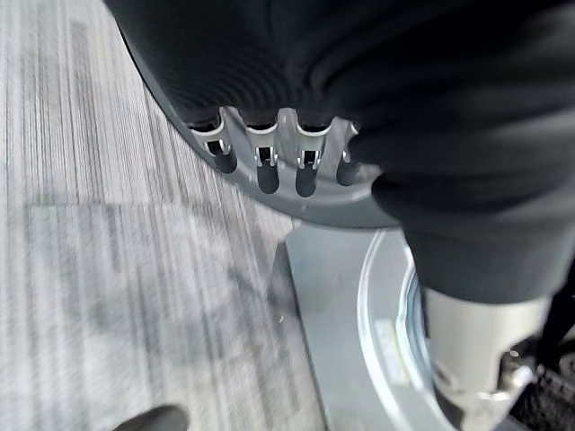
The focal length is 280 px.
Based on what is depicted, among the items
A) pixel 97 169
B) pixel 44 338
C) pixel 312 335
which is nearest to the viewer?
pixel 44 338

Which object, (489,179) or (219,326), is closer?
(489,179)

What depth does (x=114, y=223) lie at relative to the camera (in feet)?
1.566

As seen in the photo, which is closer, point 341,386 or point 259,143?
point 259,143

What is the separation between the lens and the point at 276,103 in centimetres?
7.9

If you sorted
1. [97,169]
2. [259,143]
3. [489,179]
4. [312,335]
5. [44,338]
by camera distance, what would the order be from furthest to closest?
[312,335]
[97,169]
[44,338]
[259,143]
[489,179]

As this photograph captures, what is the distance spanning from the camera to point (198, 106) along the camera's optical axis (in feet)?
0.279

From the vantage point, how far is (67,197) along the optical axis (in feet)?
1.487

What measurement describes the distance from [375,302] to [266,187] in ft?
1.114

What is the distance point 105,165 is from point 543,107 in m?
0.594

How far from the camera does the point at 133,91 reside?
22.39 inches

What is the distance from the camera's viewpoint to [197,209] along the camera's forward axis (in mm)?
562

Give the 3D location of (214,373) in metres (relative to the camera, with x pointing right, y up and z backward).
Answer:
(-0.136, -0.241, -0.486)

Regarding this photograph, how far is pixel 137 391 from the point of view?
0.422 meters

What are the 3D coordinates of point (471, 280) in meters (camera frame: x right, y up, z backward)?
(0.042, -0.011, -0.067)

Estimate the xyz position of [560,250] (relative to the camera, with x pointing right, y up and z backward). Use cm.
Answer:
(5.9, -0.4, -6.2)

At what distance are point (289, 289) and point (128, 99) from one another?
509 mm

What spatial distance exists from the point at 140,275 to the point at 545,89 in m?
0.530

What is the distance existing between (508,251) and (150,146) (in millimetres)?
613

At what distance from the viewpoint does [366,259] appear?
461mm

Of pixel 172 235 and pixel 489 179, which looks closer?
pixel 489 179

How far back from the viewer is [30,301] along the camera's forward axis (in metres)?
0.389

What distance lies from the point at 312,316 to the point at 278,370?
0.122 metres
